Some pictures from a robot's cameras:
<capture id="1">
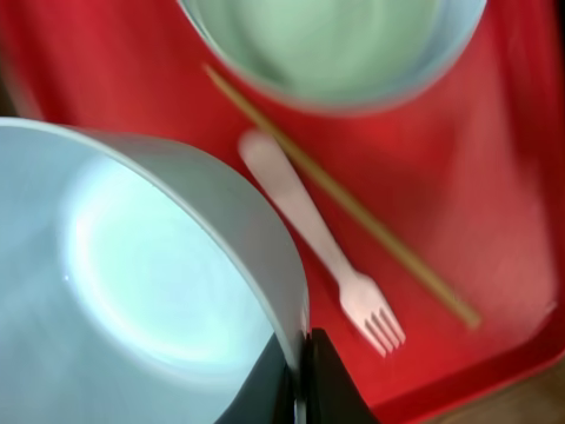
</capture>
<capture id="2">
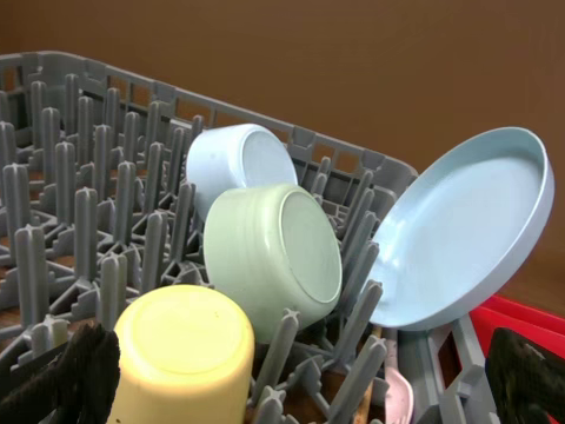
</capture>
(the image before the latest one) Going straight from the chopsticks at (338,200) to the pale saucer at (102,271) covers 14 cm.
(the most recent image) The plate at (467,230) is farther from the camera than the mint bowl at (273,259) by 7 cm.
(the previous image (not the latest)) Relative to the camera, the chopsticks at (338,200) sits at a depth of 23 cm.
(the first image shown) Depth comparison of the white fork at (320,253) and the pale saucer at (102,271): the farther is the white fork.
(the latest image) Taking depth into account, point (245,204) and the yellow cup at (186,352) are 12 cm apart.
